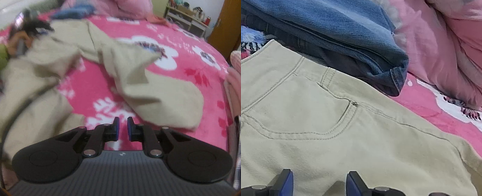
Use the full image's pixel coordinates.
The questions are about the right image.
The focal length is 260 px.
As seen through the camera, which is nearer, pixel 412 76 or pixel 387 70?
pixel 387 70

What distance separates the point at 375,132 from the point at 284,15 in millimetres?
179

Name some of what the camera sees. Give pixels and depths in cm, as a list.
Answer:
- beige trousers [289,129]: 18.3 cm

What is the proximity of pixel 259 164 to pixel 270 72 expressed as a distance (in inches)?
4.31

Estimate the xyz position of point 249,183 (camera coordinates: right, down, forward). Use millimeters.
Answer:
(-59, 46, 126)

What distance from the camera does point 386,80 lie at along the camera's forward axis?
31.5 cm

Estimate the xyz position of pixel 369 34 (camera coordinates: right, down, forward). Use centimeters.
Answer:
(1.1, -7.7, 31.6)

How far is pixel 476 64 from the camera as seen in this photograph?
52.9 cm

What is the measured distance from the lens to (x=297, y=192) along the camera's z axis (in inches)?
5.55

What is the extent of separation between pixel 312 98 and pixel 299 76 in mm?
31

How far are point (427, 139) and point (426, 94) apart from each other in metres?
0.247

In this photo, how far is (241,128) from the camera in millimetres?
154

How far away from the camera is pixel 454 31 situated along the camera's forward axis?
0.524m

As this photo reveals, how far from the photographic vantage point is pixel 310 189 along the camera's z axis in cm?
14.7

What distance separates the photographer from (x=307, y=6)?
31.7 cm

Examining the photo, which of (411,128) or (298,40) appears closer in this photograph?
(411,128)

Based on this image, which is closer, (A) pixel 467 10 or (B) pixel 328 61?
(B) pixel 328 61

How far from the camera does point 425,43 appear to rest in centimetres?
51.0
